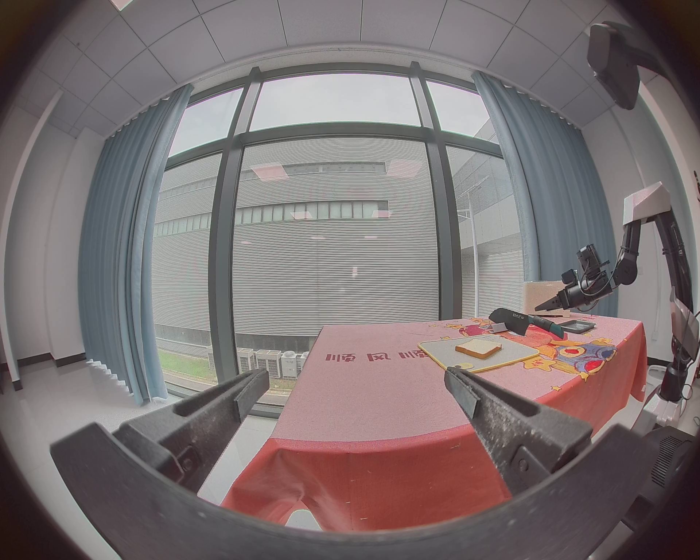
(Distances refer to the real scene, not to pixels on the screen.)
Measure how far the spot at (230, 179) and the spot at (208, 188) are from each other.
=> 0.221 m
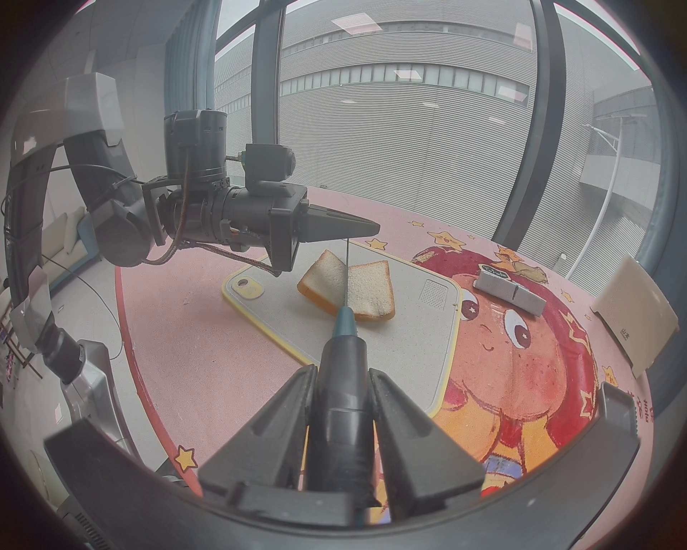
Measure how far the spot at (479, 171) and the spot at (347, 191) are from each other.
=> 0.698 m
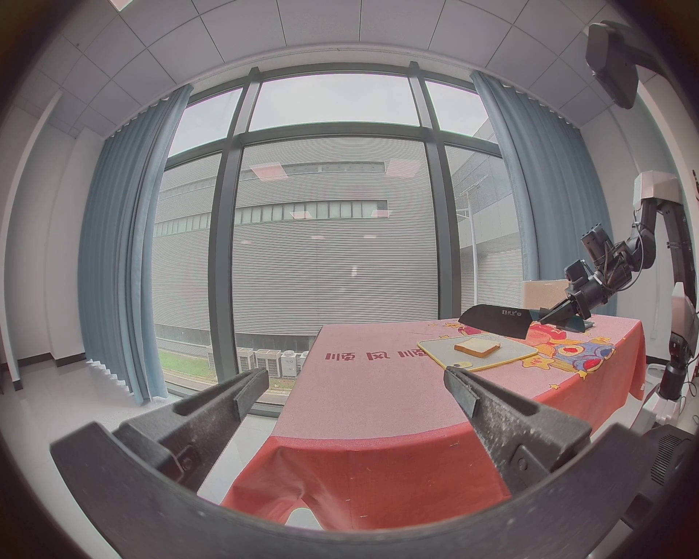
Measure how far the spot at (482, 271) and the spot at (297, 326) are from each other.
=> 1.337 m
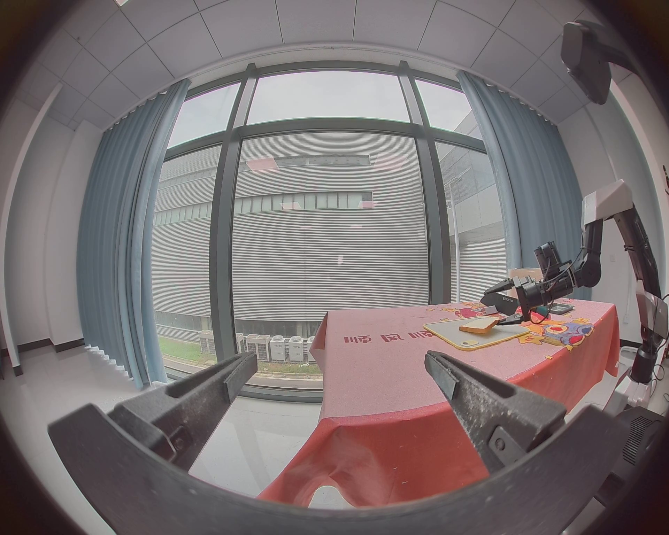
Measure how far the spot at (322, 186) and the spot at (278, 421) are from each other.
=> 1.574 m
